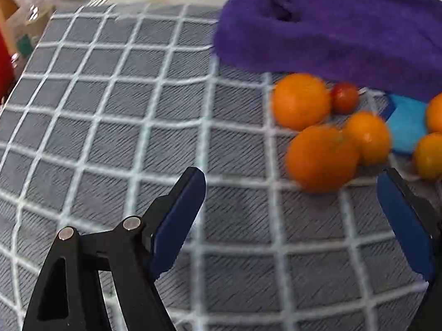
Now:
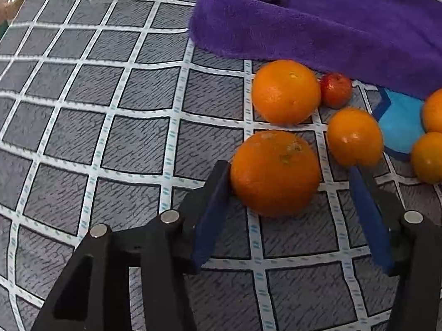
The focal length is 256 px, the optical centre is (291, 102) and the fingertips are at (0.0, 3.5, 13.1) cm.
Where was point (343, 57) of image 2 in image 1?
[352, 67]
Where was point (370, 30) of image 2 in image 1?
[378, 38]
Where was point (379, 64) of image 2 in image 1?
[386, 72]
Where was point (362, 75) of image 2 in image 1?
[370, 83]
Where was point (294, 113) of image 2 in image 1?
[308, 120]
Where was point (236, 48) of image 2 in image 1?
[255, 63]
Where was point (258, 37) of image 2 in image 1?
[275, 52]
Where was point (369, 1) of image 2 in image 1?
[376, 9]
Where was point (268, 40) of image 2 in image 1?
[283, 55]
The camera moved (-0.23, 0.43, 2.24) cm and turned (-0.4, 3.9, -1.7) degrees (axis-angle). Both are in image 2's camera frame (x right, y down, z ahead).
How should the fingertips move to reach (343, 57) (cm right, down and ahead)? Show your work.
Match in image 1: (352, 67)
Lens distortion: small
Without the rotation = (352, 67) rotated by (0.4, -3.9, 1.7) degrees = (335, 67)
Disparity in y = 67 − 57 = 10 px
Pixels from centre = 67 − 102 = -35 px
Depth = (focal length × move down − pixels from centre × move ahead) / disparity = (256 × 0.43 − (-35) × 2.24) / 10 = (110.08 − (-78.4)) / 10 = 188.48 / 10 = 18.8 cm
Right of the camera = (x − centre x) × depth / focal length = (343 − 291) × 18.8 / 256 = 3.8 cm
Down from the camera = (y − centre y) × depth / focal length = (57 − 102) × 18.8 / 256 = -3.3 cm
Offset = (right, down, depth) − fingertips = (3.8, -3.3, 18.8) − (0.0, 3.5, 13.1) = (3.8, -6.8, 5.7) cm
If I closed now, would that point be between the fingertips? no
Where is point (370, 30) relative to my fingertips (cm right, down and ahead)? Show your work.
Match in image 1: (378, 38)
Lens distortion: small
Without the rotation = (378, 38) rotated by (0.4, -3.9, 1.7) degrees = (361, 40)
Disparity in y = 40 − 30 = 10 px
Pixels from centre = 40 − 102 = -62 px
Depth = (focal length × move down − pixels from centre × move ahead) / disparity = (256 × 0.43 − (-62) × 2.24) / 10 = (110.08 − (-138.88)) / 10 = 248.96 / 10 = 24.9 cm
Right of the camera ≈ 8.2 cm
Down from the camera ≈ -7.5 cm
Offset = (right, down, depth) − fingertips = (8.2, -7.5, 24.9) − (0.0, 3.5, 13.1) = (8.2, -11.0, 11.8) cm
If I closed now, would that point be between the fingertips? no
